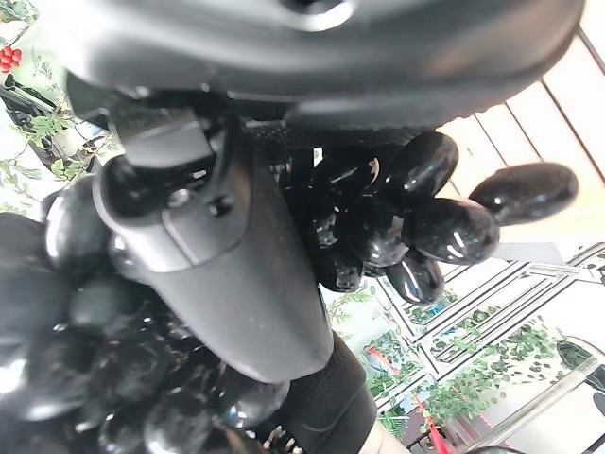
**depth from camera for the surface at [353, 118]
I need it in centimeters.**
6.0 cm.

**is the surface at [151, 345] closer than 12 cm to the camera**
Yep.

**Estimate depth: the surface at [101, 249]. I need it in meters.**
0.080 m.

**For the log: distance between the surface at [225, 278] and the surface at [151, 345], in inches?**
1.8 in.

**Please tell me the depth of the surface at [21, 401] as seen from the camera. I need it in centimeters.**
7.7 cm.

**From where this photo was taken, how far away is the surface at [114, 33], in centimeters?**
4.2 cm.

